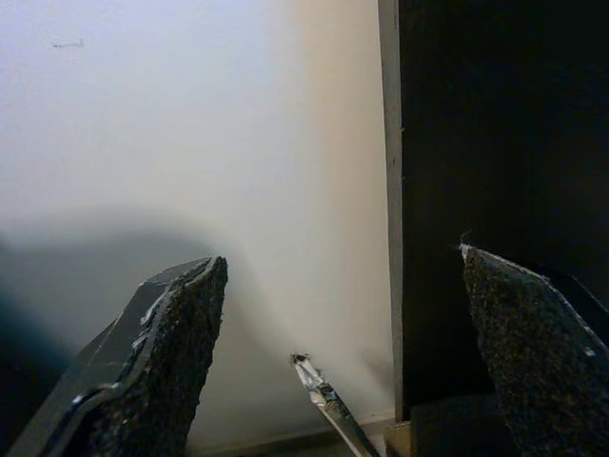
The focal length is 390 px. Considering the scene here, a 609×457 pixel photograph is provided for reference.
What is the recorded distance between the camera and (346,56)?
321 millimetres

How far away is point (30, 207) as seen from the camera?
393mm

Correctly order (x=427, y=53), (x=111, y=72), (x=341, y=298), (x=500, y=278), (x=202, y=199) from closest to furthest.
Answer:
1. (x=500, y=278)
2. (x=427, y=53)
3. (x=111, y=72)
4. (x=202, y=199)
5. (x=341, y=298)

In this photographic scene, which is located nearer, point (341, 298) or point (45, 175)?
point (45, 175)

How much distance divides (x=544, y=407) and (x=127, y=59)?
350 millimetres

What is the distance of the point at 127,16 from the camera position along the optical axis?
0.292m

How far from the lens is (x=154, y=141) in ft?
1.183

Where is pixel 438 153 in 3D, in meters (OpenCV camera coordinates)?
(0.068, -0.039, 0.203)

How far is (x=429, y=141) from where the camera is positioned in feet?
0.648

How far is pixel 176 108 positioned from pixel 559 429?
1.140ft

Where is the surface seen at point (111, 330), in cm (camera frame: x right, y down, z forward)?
(-3.7, 1.9, 7.2)

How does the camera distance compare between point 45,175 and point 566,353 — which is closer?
point 566,353

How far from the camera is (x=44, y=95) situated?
325mm

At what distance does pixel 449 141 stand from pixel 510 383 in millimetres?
140

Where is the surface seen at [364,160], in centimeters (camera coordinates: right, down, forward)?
(5.6, -6.7, 38.8)

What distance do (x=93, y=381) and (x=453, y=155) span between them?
0.625 ft

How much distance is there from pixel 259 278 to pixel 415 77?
1.202 ft

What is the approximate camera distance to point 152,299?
0.254 feet

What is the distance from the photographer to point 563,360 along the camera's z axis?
0.068 meters

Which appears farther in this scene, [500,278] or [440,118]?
[440,118]

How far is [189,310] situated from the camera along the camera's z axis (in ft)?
0.270

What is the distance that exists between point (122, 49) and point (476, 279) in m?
0.321

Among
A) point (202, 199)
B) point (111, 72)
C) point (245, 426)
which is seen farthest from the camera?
point (245, 426)
